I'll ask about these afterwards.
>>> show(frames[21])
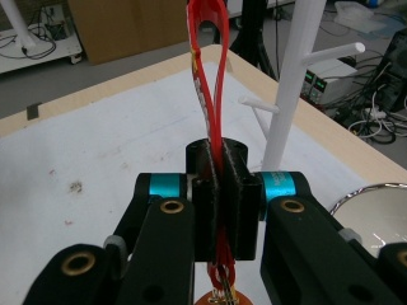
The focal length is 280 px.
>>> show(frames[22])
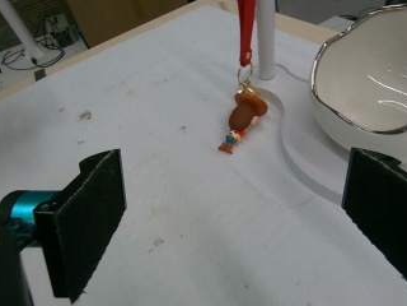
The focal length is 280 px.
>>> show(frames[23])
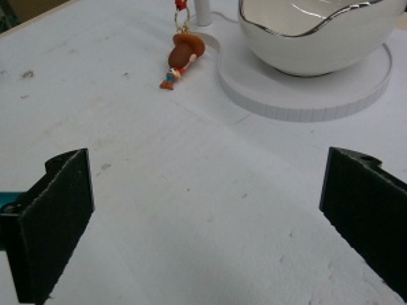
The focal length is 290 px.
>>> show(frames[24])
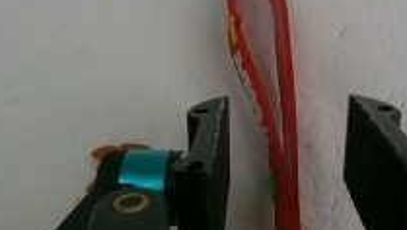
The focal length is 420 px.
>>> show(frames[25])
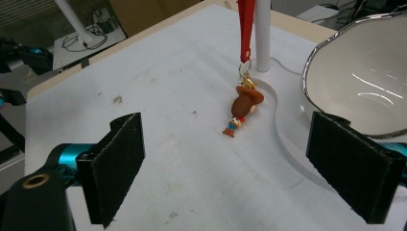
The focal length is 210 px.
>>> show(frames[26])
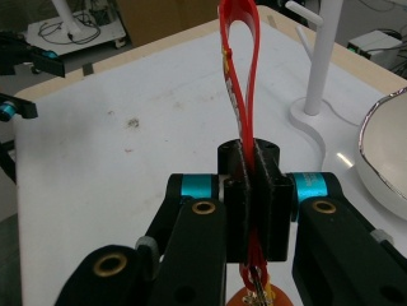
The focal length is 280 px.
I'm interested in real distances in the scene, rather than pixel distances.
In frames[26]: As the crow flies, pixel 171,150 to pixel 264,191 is 297 millimetres.
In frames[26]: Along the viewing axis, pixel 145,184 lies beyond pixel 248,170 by 244 millimetres.
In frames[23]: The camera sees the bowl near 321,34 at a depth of 223 millimetres.
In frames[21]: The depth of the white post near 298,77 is 232 millimetres.
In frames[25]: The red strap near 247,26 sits 258 millimetres from the camera.
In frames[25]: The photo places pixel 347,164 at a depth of 76 millimetres.
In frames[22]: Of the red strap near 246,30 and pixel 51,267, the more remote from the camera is the red strap near 246,30.
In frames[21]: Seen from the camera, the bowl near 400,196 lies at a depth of 244 millimetres.
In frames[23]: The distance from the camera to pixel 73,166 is 85 millimetres.
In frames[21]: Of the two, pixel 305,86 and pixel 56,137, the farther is pixel 305,86.
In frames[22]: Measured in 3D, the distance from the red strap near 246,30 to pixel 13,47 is 2469 millimetres.
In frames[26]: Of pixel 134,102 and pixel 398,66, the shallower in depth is pixel 134,102.
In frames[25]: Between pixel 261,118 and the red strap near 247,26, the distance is 118 millimetres.
